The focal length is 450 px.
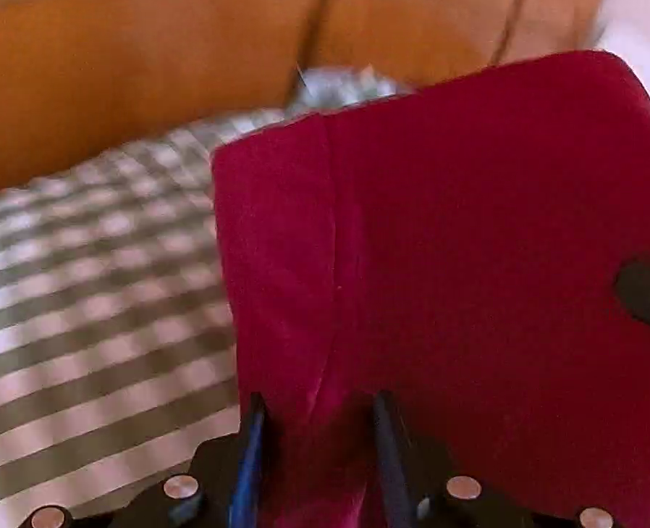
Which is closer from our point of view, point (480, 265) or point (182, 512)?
point (182, 512)

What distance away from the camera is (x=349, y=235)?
18.1cm

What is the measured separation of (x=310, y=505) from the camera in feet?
0.365

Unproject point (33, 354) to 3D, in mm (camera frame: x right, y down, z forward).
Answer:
(-142, 42, 181)

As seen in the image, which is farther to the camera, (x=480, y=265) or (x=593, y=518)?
(x=480, y=265)

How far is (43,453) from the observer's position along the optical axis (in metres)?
0.150

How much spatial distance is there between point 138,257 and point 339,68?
342 mm

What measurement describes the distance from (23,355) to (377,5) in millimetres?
466

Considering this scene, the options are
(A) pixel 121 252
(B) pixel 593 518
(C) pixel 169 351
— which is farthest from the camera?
(A) pixel 121 252

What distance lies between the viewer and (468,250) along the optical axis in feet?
0.554

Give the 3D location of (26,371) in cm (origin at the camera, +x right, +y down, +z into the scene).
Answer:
(-14.3, 4.9, 17.3)

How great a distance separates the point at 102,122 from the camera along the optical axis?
331mm

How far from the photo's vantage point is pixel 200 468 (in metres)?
0.086

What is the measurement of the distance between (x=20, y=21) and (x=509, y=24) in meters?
0.678

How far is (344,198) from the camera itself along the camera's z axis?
192 millimetres

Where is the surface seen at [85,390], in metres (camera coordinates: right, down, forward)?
(-0.110, 0.056, 0.178)

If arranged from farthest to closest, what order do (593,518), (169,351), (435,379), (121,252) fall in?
(121,252)
(169,351)
(435,379)
(593,518)

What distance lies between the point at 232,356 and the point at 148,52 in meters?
0.263

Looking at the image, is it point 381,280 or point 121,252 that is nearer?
point 381,280

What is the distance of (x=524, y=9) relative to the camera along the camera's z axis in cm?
59.9

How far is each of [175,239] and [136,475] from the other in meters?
0.144

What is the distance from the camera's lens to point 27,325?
0.190 m

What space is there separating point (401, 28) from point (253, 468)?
526 mm
